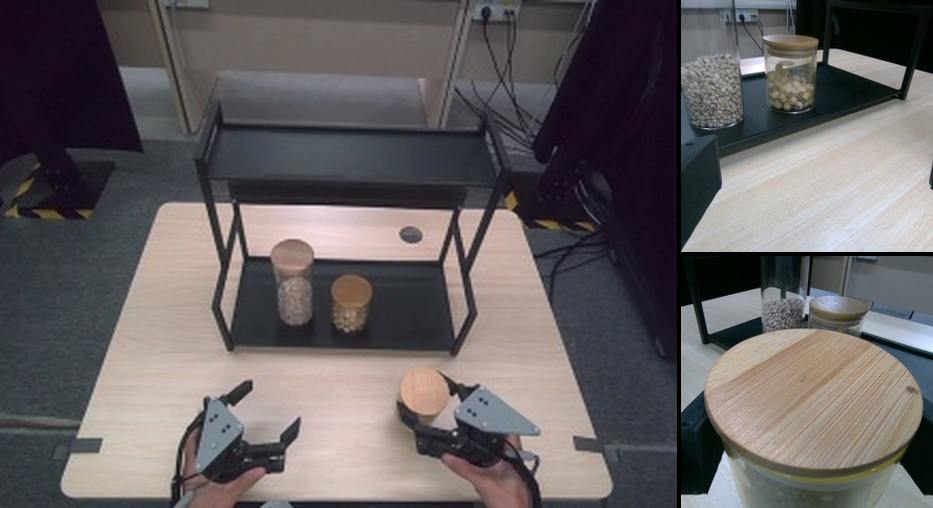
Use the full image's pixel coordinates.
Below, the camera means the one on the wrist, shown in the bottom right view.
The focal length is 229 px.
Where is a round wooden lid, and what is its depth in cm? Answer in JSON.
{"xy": [814, 397], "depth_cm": 7.4}
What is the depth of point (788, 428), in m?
0.064
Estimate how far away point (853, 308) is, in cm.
30.0
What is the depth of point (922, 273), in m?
1.695
